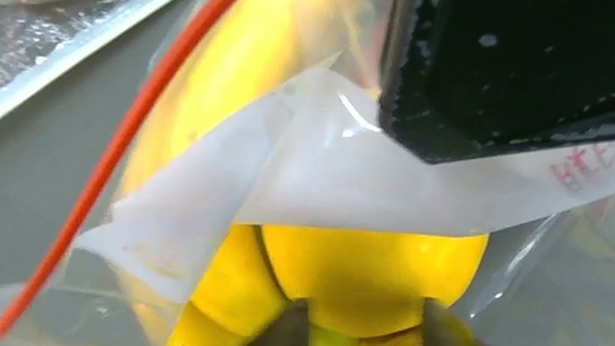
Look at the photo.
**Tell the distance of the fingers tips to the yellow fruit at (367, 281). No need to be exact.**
1 cm.

